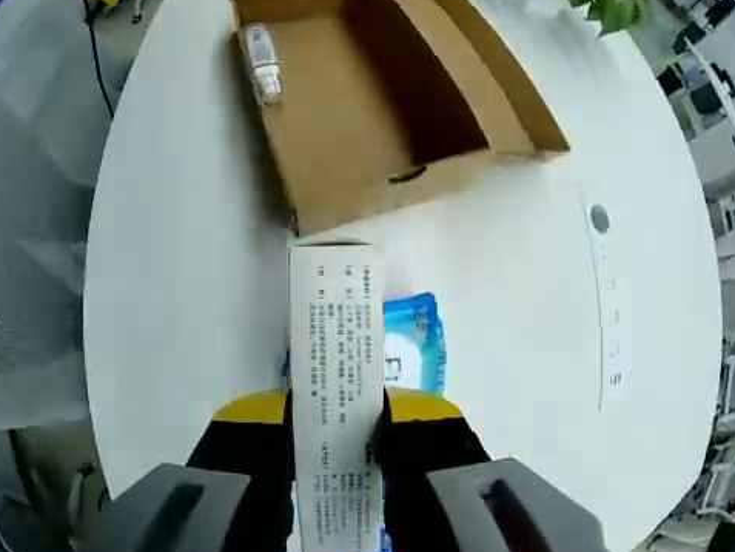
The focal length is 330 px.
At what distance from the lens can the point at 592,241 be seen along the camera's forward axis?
338mm

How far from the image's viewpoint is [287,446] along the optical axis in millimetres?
77

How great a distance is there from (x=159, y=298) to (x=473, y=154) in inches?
11.15

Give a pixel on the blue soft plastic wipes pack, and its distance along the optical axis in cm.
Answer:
(415,330), 24.2 cm

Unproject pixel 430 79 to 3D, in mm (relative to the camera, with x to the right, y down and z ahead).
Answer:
(61, -175, 252)

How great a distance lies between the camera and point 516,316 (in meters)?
0.302

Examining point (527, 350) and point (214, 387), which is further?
point (527, 350)

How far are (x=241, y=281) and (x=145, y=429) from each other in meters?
0.173

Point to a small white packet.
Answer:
(258,59)

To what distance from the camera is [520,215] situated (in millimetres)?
320

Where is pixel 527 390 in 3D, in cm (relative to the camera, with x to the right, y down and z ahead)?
(16.7, 12.1, 29.3)

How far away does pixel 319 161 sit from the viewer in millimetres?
282

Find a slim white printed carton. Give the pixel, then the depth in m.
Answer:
[336,392], 0.092 m

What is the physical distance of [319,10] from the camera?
304 millimetres

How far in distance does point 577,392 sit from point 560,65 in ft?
1.629

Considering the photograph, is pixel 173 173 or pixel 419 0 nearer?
pixel 173 173

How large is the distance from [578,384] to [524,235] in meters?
0.189

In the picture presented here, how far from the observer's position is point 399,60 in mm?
280

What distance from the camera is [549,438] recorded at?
0.292 metres

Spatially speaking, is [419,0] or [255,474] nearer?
[255,474]
